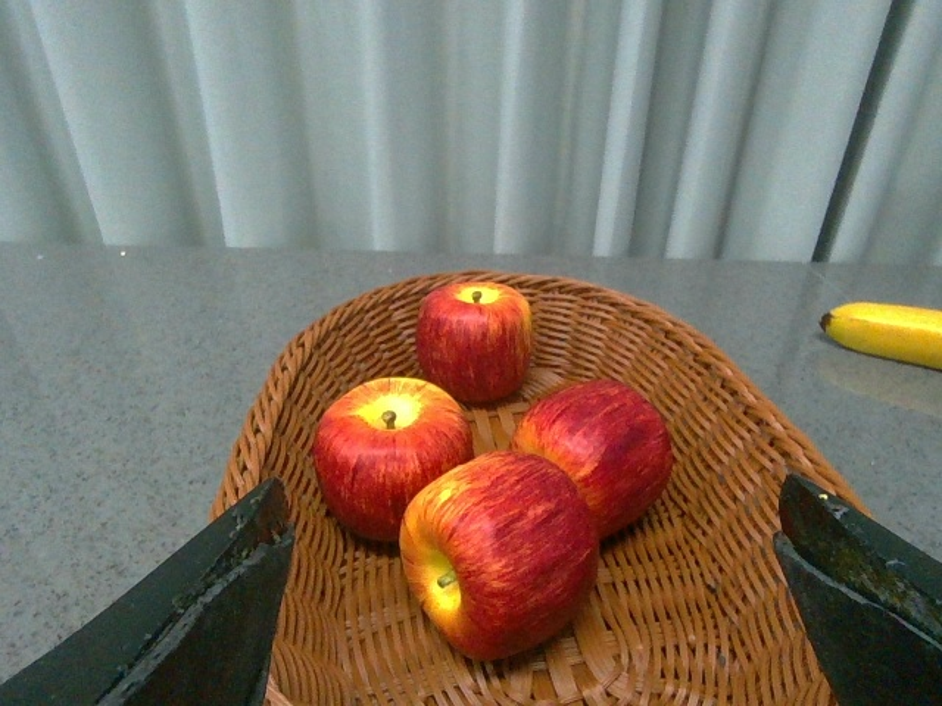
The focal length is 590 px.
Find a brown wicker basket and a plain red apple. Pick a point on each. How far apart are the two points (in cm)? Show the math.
Brown wicker basket: at (688, 621), depth ≈ 23.5 cm
Plain red apple: at (498, 540), depth ≈ 19.2 cm
Difference in the image plane ≈ 9.1 cm
Depth difference = 23.5 − 19.2 = 4.3 cm
Total distance = √(difference in the image plane² + depth difference²) = √(9.1² + 4.3²) = 10.1 cm
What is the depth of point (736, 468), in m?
0.270
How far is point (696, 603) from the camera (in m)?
0.242
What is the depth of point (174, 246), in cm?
65.7
